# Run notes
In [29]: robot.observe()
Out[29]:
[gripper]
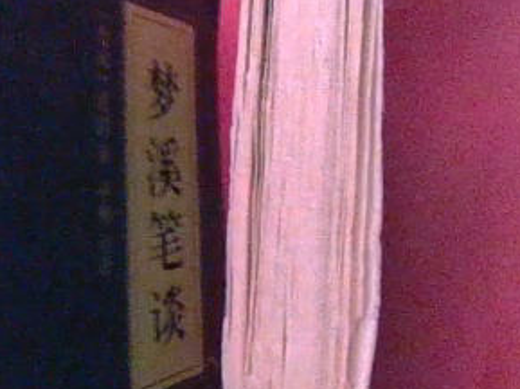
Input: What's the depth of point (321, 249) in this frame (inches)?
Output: 2.6 inches
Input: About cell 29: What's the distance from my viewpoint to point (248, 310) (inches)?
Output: 2.7 inches
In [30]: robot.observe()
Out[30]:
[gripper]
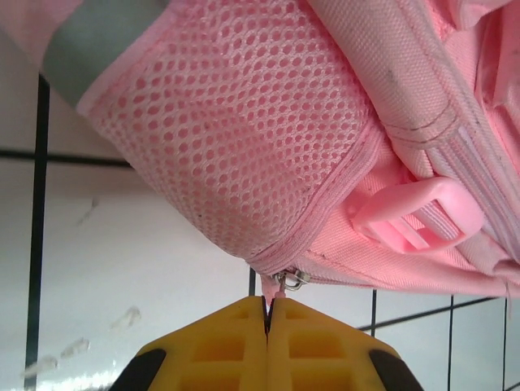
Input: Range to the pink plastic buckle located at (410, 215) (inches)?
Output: 4.3 inches
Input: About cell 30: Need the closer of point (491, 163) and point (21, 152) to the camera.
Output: point (491, 163)
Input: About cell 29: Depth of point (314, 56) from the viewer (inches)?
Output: 2.7 inches
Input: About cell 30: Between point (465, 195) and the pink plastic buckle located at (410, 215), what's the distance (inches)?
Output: 0.7 inches
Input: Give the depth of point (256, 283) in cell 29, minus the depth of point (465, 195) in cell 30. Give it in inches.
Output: -1.2 inches
